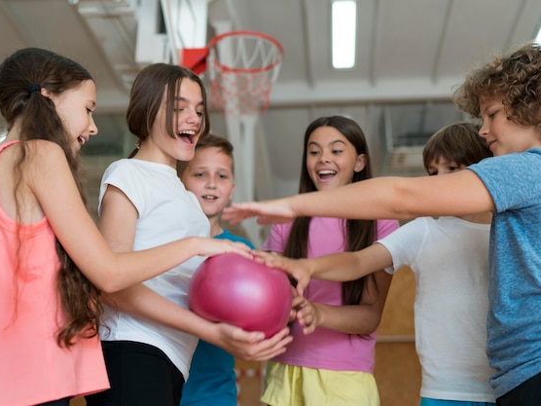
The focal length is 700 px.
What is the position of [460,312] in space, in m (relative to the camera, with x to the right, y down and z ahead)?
(0.57, 0.33, 2.10)

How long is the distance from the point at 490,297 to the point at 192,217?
0.81 meters

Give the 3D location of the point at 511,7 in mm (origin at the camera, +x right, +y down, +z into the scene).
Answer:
(2125, -1726, 6194)

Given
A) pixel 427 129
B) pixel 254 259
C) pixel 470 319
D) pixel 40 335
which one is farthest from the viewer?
pixel 427 129

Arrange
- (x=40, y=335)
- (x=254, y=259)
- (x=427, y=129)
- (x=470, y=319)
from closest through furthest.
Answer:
(x=40, y=335), (x=254, y=259), (x=470, y=319), (x=427, y=129)

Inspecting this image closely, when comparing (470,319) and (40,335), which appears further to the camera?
(470,319)

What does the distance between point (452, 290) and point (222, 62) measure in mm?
3817

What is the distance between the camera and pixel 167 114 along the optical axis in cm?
198

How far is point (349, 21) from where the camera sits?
6.27 m

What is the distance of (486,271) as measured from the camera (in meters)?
2.12

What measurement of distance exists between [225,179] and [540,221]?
1412 millimetres

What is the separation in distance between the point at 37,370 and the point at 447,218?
138 cm

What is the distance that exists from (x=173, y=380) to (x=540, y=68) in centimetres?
122

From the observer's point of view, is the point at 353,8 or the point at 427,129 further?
the point at 427,129

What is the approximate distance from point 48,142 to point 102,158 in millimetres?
6479

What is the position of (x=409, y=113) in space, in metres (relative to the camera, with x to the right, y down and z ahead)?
(1.52, -0.98, 7.66)

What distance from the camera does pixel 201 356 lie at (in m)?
2.44

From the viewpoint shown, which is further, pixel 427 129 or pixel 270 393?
pixel 427 129

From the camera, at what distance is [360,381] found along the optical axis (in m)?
2.32

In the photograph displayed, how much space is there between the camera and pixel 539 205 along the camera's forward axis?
161cm

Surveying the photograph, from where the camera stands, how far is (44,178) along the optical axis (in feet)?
5.06

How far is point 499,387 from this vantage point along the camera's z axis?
1690 mm

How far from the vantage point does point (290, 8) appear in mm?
6273
